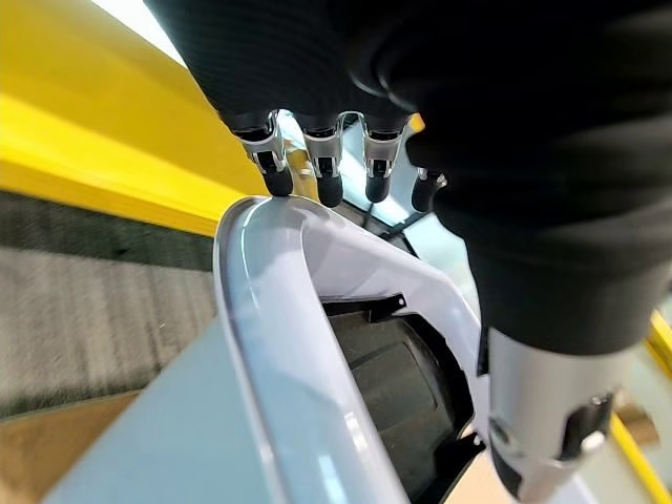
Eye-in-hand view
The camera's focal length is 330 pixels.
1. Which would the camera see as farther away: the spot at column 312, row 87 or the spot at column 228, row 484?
The spot at column 228, row 484.
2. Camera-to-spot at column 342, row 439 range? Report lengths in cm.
8.4 cm.
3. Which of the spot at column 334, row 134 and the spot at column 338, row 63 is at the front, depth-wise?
The spot at column 338, row 63.
